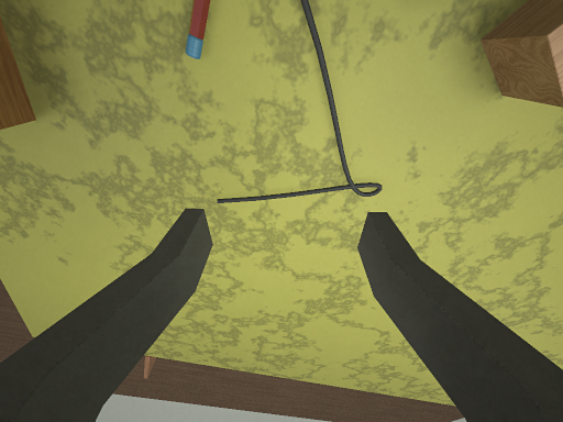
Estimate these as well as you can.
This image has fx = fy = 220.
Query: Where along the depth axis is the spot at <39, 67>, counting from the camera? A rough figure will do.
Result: 6 in
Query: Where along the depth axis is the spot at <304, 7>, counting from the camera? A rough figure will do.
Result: 5 in
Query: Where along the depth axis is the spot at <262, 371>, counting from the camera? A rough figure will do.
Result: 19 in
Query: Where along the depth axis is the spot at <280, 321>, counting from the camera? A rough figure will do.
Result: 14 in
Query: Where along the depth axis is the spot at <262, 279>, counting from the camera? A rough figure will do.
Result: 12 in
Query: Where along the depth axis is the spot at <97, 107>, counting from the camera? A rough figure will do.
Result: 7 in
